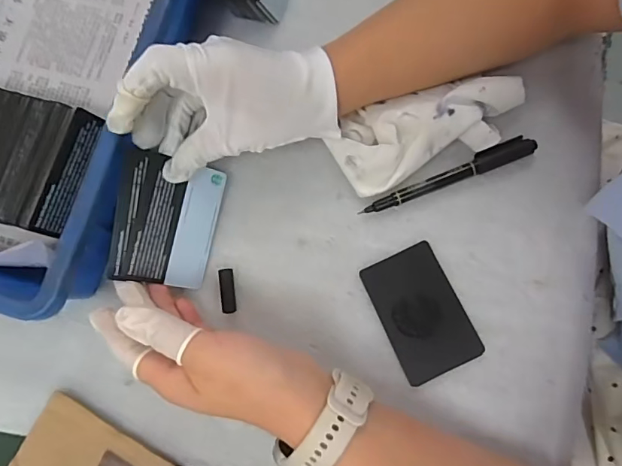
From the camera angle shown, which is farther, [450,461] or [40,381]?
[40,381]

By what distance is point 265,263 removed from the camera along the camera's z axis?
13.04 inches

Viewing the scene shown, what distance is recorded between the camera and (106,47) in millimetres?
374

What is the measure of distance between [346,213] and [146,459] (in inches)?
8.39

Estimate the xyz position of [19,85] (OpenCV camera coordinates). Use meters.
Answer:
(-0.227, -0.116, 0.380)

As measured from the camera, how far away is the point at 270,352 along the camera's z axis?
0.254 meters

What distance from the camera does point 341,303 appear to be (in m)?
0.320

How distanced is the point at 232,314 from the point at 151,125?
136mm

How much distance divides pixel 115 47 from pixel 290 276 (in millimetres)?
229

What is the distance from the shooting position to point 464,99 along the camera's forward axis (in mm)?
311

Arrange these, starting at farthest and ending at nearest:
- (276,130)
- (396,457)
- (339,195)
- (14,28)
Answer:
(14,28) > (339,195) > (276,130) > (396,457)

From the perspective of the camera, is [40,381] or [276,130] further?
[40,381]

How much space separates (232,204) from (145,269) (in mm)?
74

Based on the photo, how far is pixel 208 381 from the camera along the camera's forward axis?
0.237 meters

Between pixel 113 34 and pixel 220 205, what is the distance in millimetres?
169

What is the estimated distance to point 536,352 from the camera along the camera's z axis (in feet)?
0.978

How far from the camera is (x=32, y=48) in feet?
1.259

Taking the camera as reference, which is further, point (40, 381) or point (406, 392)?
point (40, 381)

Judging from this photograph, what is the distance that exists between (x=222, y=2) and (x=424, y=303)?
0.901 feet

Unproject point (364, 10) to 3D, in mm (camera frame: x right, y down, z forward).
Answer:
(43, -177, 362)

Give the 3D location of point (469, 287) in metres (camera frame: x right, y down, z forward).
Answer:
(0.111, 0.038, 0.313)

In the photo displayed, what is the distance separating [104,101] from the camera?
1.201 feet

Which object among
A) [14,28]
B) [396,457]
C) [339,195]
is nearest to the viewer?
[396,457]
